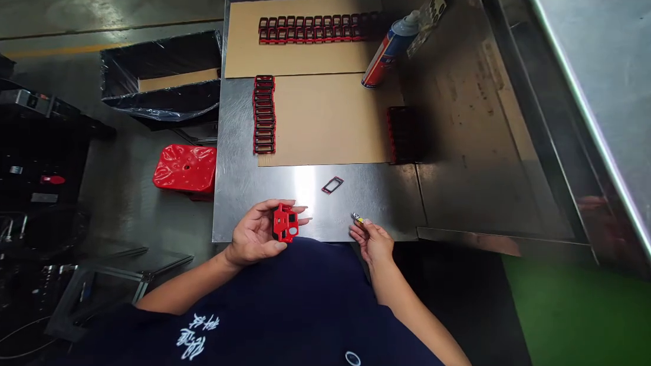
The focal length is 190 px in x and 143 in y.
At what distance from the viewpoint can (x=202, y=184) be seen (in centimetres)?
80.7

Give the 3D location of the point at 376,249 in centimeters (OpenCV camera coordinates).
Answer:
(10.9, 19.8, 45.3)

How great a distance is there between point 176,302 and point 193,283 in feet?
0.109

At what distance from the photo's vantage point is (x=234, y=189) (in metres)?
0.491

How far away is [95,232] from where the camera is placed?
1086mm

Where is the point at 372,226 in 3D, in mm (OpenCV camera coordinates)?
(106, 137, 481)

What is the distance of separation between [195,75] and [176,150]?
470mm

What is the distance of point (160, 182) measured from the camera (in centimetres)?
75.7

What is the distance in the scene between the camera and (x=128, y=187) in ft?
3.839

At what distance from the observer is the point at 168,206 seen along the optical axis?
4.008 ft

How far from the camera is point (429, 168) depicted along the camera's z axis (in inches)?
22.03

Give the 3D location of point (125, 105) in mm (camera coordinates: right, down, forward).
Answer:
(-825, -437, 608)

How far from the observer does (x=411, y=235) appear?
0.562 m

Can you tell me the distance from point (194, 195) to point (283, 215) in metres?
1.402

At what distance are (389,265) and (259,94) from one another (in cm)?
69.0

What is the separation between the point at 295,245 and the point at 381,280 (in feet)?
0.650

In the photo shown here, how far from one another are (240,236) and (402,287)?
0.351 m

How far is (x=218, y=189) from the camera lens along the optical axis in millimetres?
488
